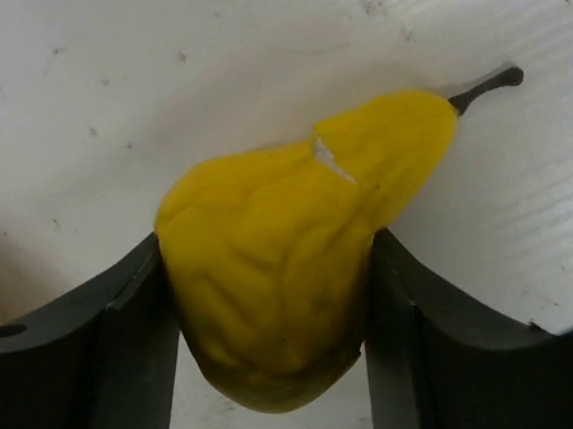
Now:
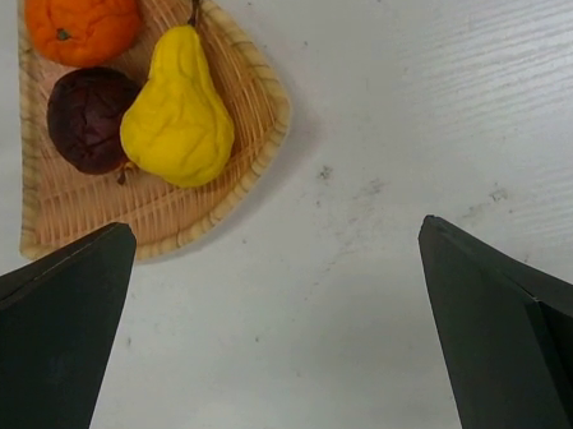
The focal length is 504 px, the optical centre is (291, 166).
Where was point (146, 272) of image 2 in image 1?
out of view
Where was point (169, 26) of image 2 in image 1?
out of view
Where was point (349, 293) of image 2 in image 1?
out of view
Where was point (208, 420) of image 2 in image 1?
out of view
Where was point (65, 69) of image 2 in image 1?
out of view
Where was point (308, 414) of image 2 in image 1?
out of view
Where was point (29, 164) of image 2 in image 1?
out of view
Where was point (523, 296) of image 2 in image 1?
on the gripper
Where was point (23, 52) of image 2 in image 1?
out of view
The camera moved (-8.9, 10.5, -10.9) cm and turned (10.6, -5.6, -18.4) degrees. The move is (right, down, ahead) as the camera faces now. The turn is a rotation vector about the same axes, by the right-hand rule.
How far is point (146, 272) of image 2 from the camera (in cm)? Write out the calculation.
Match in image 1: out of view, so can't triangulate
Depth ≈ 35.9 cm
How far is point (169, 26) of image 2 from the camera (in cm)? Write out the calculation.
Match in image 1: out of view, so can't triangulate
Depth ≈ 32.7 cm
